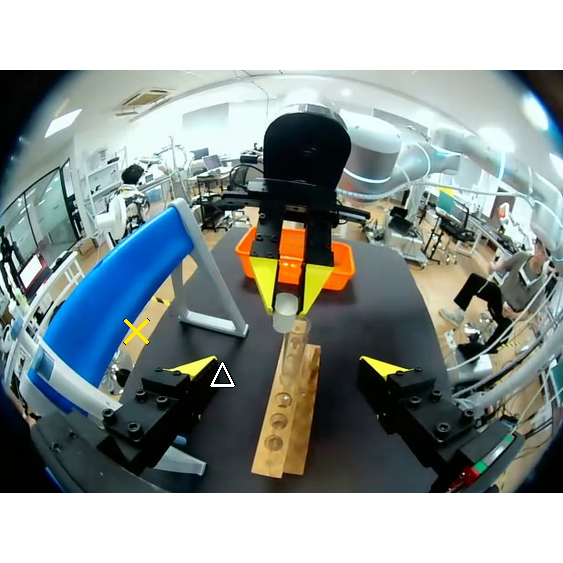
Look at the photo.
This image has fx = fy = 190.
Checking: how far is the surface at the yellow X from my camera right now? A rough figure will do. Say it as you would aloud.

Forty-eight inches.

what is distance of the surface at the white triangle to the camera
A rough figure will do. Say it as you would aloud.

Twelve inches.

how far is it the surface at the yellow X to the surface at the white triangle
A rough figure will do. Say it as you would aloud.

Fifty-six inches.

